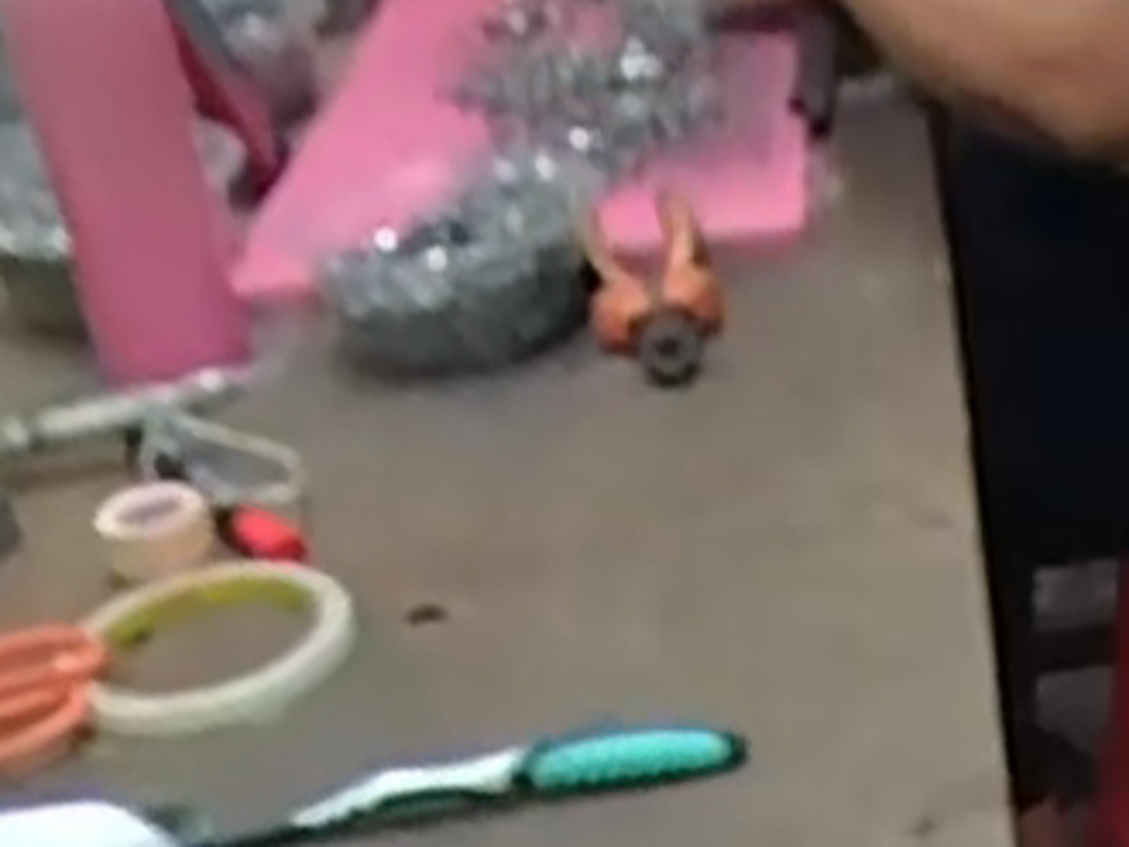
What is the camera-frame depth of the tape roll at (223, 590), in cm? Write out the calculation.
Opposite edges: (91, 686), (354, 642)
True size across the line of sight ≈ 9.1 cm
Apparent size = √((354 - 91)² + (686 - 642)²) = 267 px
Focal length ≈ 2260 px
Depth = focal length · true size / apparent size = 2260 · 9.1 / 267 = 77.0 cm
